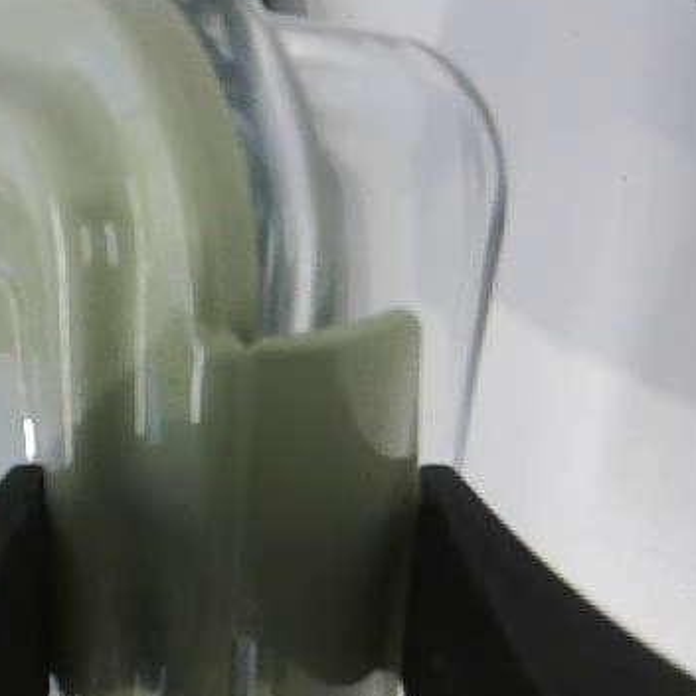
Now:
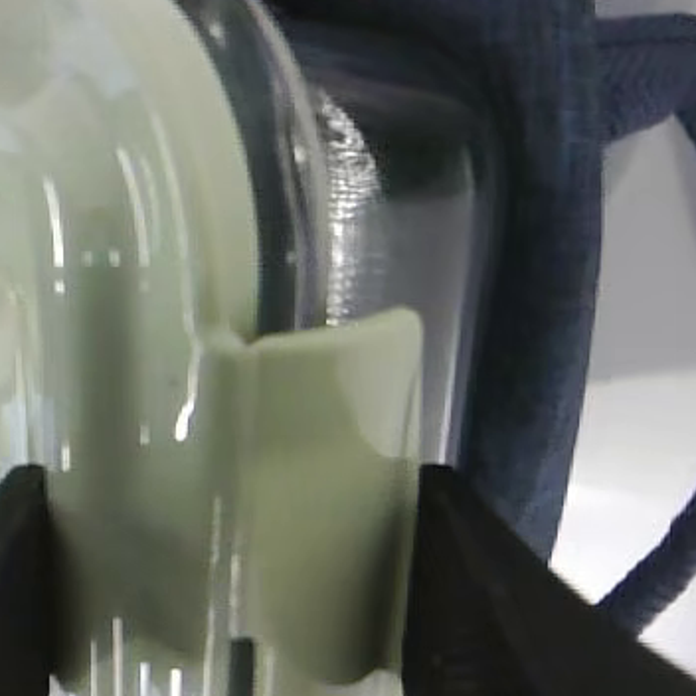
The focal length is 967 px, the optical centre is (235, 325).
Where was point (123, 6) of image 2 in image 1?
moved
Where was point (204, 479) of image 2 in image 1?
moved
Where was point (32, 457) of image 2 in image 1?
moved
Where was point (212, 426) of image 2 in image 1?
moved
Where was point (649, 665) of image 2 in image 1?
on the gripper
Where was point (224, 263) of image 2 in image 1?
moved
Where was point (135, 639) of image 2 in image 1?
moved
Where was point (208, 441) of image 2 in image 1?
moved
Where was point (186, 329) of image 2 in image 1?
moved
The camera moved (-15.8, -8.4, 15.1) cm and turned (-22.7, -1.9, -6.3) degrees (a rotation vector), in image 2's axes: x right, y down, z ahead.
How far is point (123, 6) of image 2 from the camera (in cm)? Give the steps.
In image 1: it moved, so can't triangulate
Depth ≈ 8.8 cm
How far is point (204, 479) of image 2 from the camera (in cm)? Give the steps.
In image 1: it moved, so can't triangulate
Depth ≈ 8.8 cm
